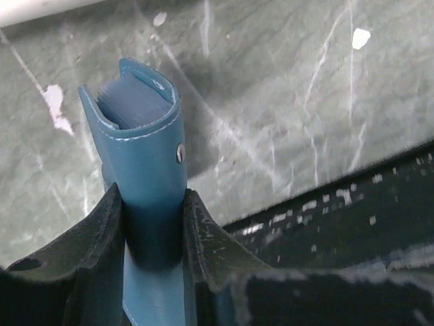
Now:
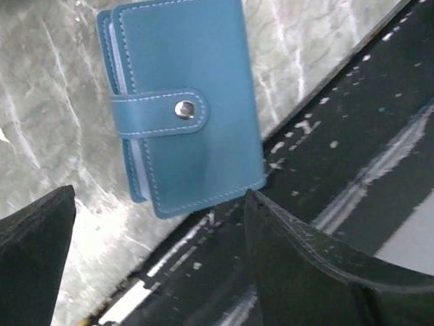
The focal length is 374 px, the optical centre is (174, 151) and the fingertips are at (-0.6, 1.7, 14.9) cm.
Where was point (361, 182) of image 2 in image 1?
[389, 262]
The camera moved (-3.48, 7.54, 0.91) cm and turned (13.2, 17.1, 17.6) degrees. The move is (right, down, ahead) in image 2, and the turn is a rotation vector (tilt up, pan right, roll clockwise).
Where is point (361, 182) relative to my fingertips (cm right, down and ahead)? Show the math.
Same point in image 1: (389, 262)
Lens distortion: small
Corrected for the turn = (389, 262) rotated by (-13.2, -17.1, -17.6) degrees = (304, 289)
Shift in y = 289 − 182 = 107 px
Pixels from centre = 289 − 151 = 138 px
Depth = (focal length × move down − pixels from centre × move ahead) / shift = (374 × 7.54 − 138 × 0.91) / 107 = (2819.96 − 125.58) / 107 = 2694.38 / 107 = 25.2 cm
Right of the camera ≈ 12.8 cm
Down from the camera ≈ 2.0 cm
Offset = (right, down, depth) − fingertips = (12.8, 2.0, 25.2) − (-0.6, 1.7, 14.9) = (13.4, 0.3, 10.3) cm
If I closed now, would that point be between the fingertips? no
